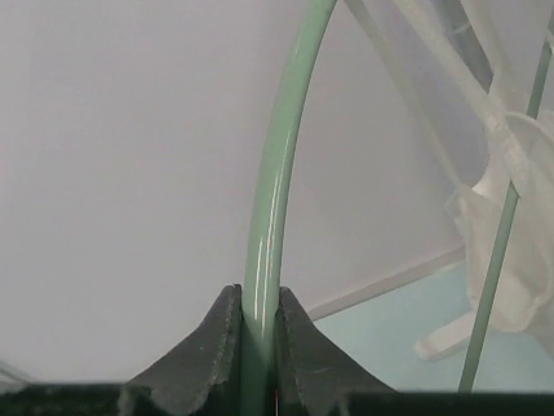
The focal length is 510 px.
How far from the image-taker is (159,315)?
32.90 inches

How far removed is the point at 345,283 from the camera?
79.0cm

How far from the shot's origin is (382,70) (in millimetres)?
562

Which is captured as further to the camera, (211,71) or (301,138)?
(301,138)

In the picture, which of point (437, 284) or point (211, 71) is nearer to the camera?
point (211, 71)

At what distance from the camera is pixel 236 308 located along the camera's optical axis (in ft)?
0.402

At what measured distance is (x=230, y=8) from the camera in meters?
0.514

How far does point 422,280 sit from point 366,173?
0.195 metres

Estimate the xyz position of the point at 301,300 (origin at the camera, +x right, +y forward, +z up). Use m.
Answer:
(0.039, 0.815, -0.150)

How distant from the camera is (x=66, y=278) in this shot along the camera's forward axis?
0.770 meters

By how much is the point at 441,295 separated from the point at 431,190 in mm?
146

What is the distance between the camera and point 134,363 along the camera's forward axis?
927 mm

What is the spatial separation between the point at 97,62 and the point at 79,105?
0.060 m

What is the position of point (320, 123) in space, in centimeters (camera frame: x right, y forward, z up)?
(5.1, 60.3, 9.9)

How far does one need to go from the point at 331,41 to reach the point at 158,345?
0.610 metres

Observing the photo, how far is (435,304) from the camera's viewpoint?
0.692 m

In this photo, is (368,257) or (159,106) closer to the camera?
(159,106)

